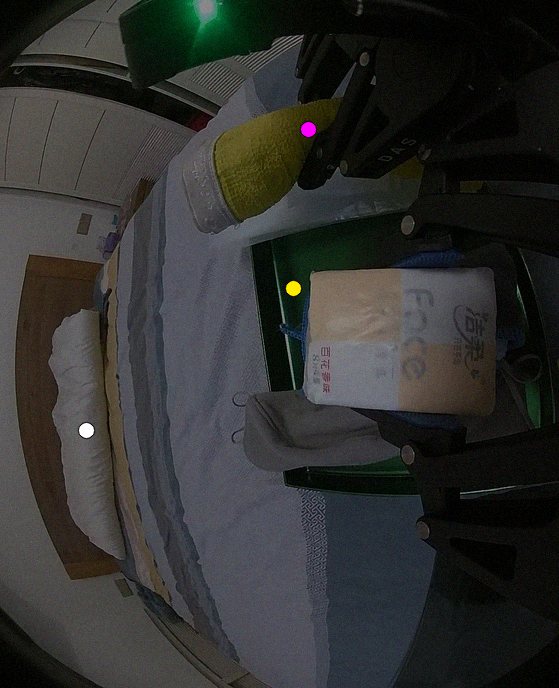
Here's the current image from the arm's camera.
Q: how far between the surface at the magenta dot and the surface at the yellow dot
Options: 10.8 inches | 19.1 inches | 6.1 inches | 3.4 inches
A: 6.1 inches
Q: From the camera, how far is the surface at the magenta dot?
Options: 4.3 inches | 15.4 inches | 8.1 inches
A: 4.3 inches
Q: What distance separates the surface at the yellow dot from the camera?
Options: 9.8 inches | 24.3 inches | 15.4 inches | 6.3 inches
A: 9.8 inches
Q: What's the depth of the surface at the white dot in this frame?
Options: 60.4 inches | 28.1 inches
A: 28.1 inches
